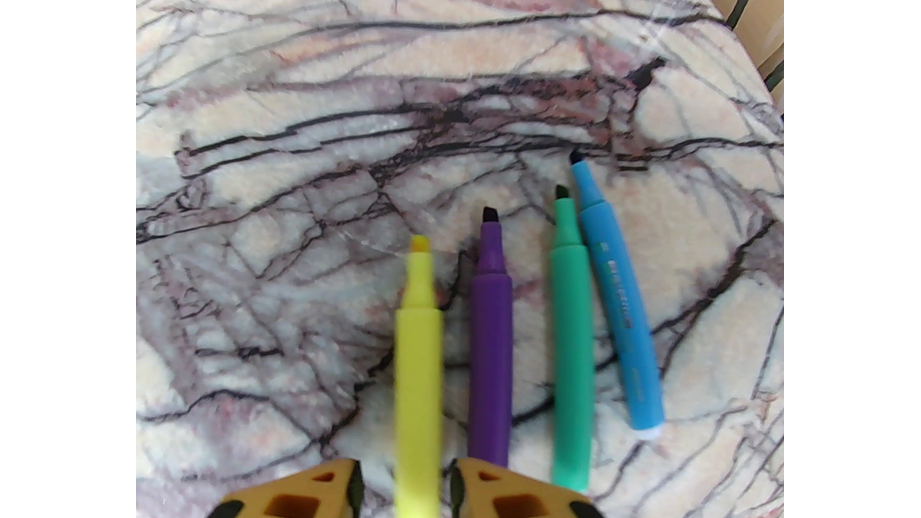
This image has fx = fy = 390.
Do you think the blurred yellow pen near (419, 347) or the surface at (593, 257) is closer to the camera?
The blurred yellow pen near (419, 347).
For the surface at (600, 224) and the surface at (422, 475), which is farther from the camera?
The surface at (600, 224).
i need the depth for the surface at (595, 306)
5.8 inches.
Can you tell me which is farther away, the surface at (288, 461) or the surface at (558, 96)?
The surface at (558, 96).
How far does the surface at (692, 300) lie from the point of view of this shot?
6.2 inches.
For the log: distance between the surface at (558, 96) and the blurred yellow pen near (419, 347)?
5.1 inches.
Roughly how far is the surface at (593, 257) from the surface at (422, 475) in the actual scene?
4.0 inches.
